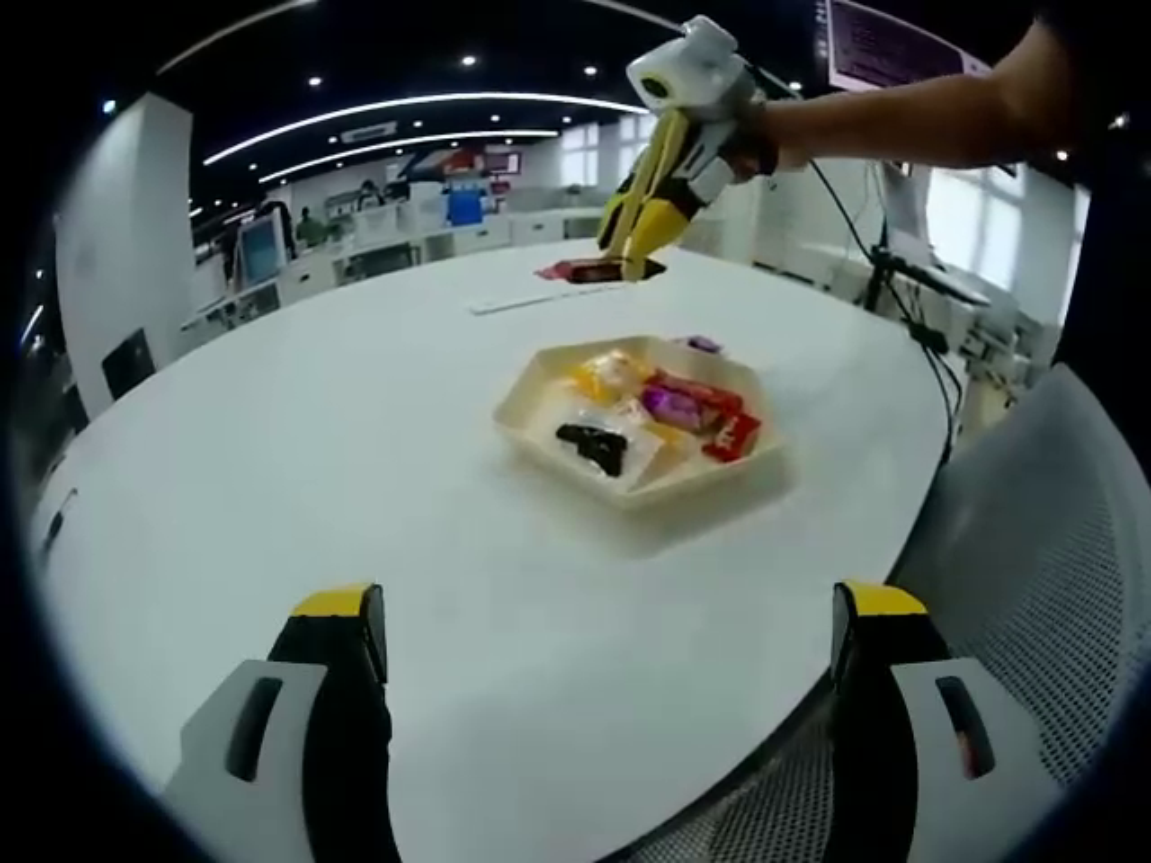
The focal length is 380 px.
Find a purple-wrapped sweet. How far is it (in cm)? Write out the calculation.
Pixel: (673, 409)
Opposite edges: (640, 398), (703, 419)
Apparent size = √((703 − 640)² + (419 − 398)²) = 66 px
Real size ≈ 5.3 cm
Depth = focal length × real size / apparent size = 380 × 5.3 / 66 = 30.5 cm
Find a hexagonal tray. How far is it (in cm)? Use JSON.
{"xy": [517, 414], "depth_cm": 28.2}
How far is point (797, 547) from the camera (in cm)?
20.5
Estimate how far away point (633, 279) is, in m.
0.256
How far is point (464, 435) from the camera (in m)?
0.293
